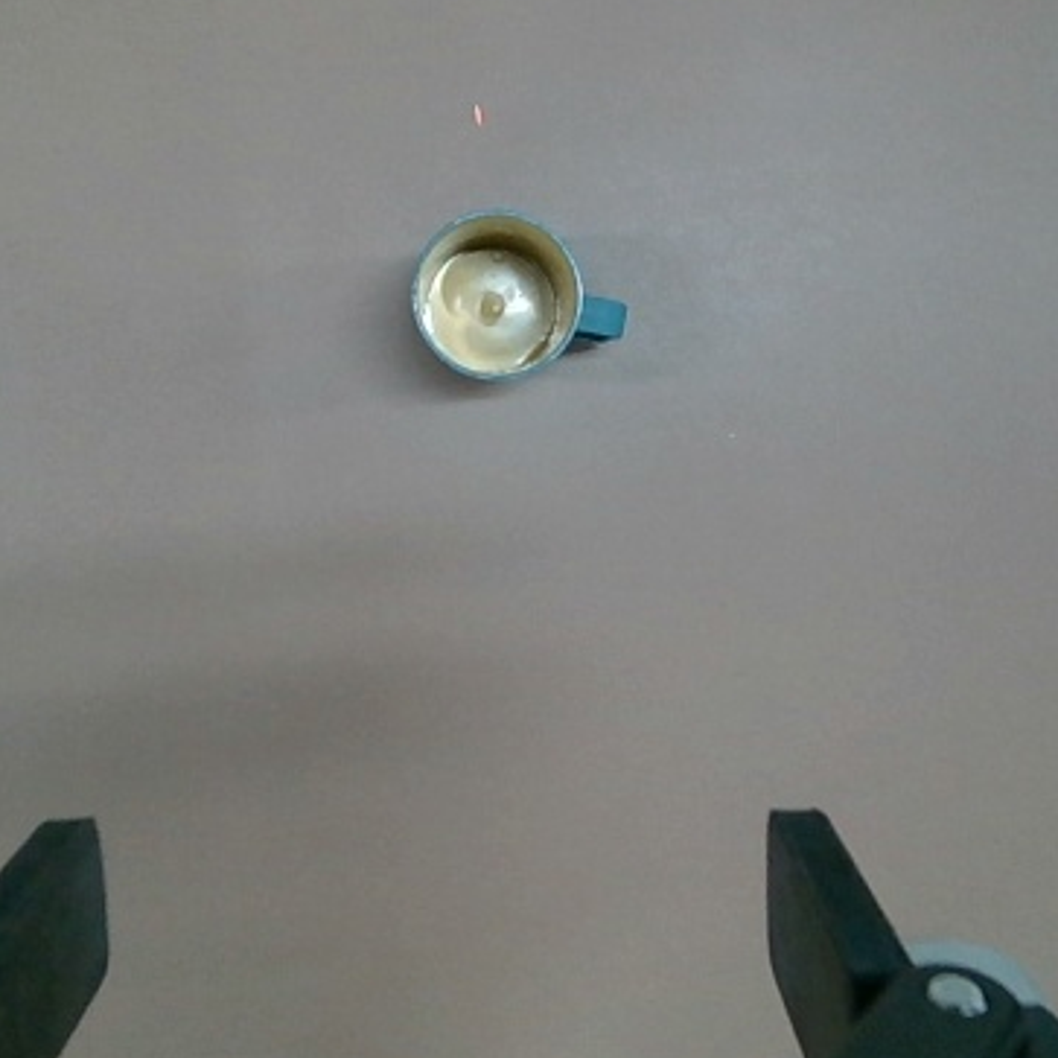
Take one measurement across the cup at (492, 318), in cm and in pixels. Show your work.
True span ~ 9.0 cm
Endpoints: (447, 362), (565, 249)
Apparent span = sqrt((565 - 447)**2 + (362 - 249)**2) = 163 px
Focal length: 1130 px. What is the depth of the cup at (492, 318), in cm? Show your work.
Distance from the camera = focal length * true span / apparent span = 1130 * 9.0 / 163 = 62.4 cm
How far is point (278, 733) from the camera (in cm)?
64.0
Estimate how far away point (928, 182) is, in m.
0.644
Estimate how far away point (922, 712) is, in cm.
64.9
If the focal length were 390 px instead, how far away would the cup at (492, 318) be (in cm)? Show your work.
Distance from the camera = focal length * true span / apparent span = 390 * 9.0 / 163 = 21.5 cm
